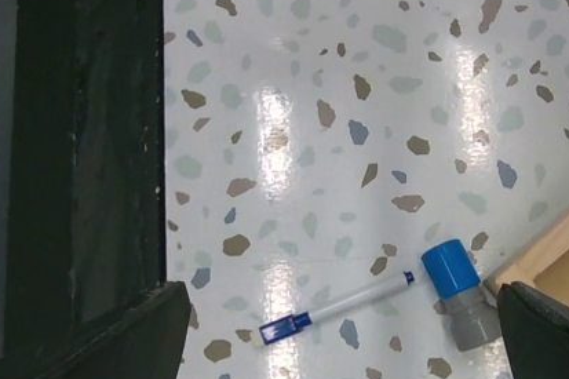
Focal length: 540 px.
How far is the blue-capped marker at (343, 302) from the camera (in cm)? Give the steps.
Physical size ≈ 11.4 cm
Endpoints: (252, 340), (413, 275)
Size in the image = sqrt((413 - 252)^2 + (340 - 275)^2) = 174 px
Depth = focal length * physical size / size in the image = 540 * 11.4 / 174 = 35.4 cm
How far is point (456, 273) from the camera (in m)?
0.33
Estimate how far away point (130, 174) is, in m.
0.38
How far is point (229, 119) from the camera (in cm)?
38.2
